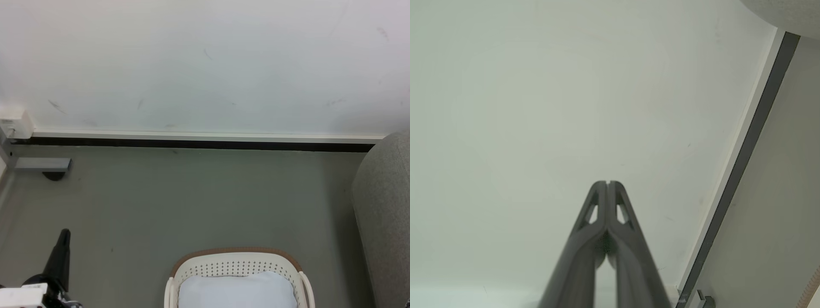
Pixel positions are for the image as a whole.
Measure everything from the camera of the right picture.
Question: How far apart are point (721, 148) and point (686, 276) in real space, point to point? A rough figure will do.
Answer: 0.58 metres

Question: How far away from the viewer does point (686, 276) sit? A rough figure will do.
Answer: 1.04 metres

Question: If you stretched a string from point (569, 109) straight to point (727, 295), how long would it be? A rough figure will do.
Answer: 0.78 metres

Question: Point (727, 295) — depth? A rough figure will do.
Answer: 0.85 metres

Question: Depth estimate for point (721, 148), please. A rough figure will do.
Answer: 0.78 metres

Question: Quick one: depth of point (569, 109)? A rough figure will do.
Answer: 0.69 metres

